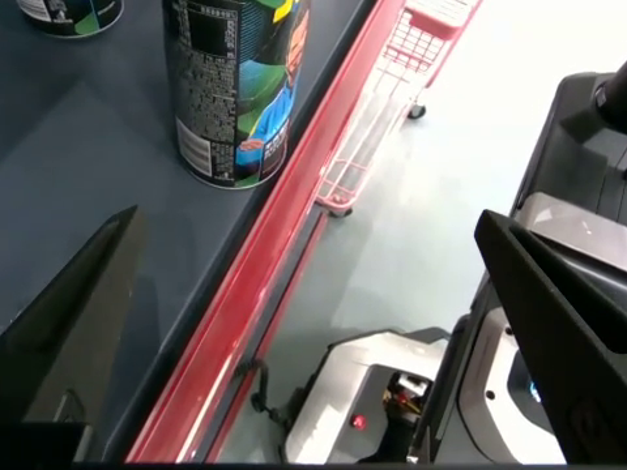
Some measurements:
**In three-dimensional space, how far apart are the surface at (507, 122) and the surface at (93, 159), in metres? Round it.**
roughly 1.63 metres

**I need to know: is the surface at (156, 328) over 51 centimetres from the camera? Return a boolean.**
false

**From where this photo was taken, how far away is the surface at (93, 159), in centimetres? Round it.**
roughly 25 centimetres

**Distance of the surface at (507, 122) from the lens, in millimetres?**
roughly 1606 millimetres

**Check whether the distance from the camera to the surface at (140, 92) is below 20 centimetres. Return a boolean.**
false

